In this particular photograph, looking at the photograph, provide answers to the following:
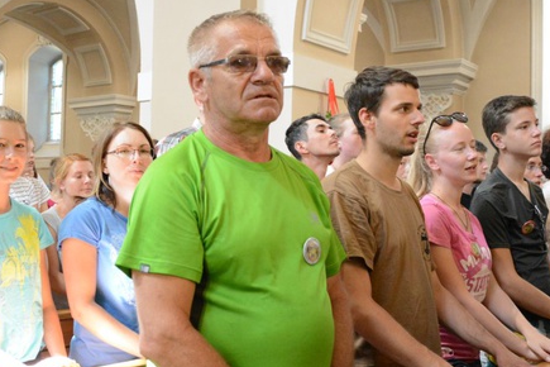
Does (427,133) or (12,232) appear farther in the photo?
(427,133)

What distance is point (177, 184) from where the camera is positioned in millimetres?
1340

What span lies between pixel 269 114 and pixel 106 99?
11.1 metres

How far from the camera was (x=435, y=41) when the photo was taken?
8907 millimetres

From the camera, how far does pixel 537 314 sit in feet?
9.36

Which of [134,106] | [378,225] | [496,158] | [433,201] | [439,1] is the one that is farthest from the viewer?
[134,106]

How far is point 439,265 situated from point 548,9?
26.1 feet

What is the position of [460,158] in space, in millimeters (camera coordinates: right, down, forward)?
(624, -82, 2579)

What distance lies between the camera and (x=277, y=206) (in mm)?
1412

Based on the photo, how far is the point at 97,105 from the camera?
40.3 feet

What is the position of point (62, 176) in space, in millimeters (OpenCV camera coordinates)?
(-1144, -38, 3908)

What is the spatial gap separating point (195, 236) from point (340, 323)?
439mm

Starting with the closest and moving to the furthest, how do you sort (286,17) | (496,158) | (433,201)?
(433,201) → (496,158) → (286,17)

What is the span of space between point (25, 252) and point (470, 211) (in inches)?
63.7

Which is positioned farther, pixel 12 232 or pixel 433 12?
pixel 433 12

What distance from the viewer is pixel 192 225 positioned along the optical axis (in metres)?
1.33

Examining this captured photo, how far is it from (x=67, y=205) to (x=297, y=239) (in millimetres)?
2699

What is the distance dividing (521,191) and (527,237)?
0.59 ft

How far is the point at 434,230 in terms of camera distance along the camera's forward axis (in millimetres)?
2408

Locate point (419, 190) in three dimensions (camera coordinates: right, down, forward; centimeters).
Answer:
(55, 3, 290)

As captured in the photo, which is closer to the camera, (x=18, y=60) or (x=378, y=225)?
(x=378, y=225)

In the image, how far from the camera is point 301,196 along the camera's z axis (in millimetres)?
1503

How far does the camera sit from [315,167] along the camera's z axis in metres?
3.40
